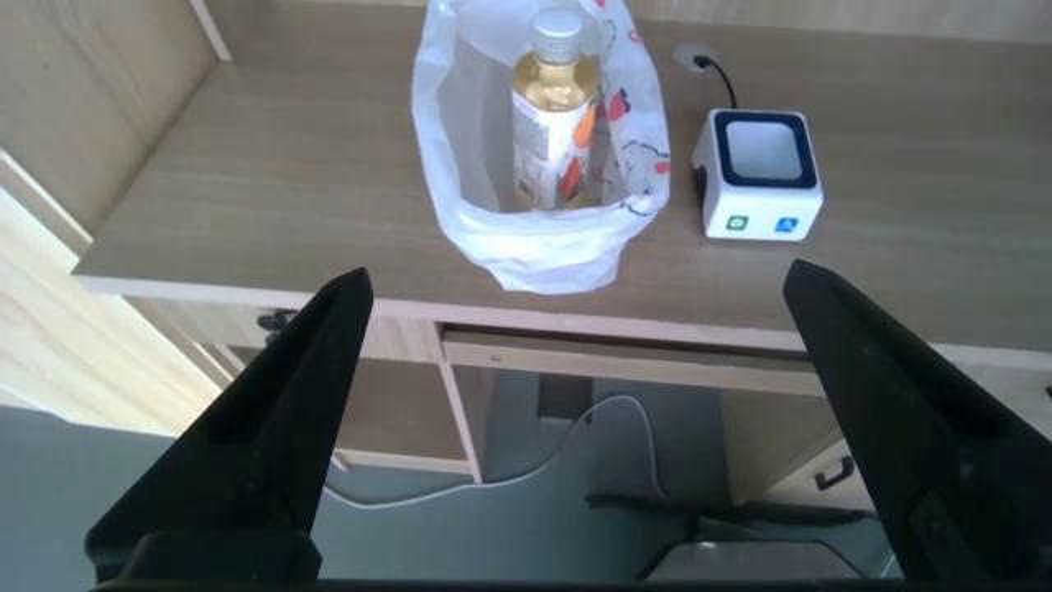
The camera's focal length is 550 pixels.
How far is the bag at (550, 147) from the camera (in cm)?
41.1
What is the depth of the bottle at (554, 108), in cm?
42.9
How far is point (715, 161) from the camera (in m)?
0.470
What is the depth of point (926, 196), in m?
0.532
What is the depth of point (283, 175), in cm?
52.8
